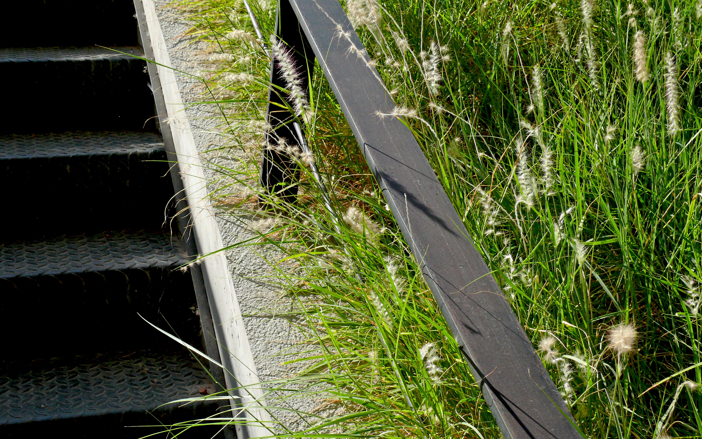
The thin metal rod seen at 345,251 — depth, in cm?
108.2

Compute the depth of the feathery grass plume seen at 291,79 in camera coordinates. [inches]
40.7

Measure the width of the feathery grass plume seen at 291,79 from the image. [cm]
2.6

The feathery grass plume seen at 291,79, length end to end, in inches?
5.9

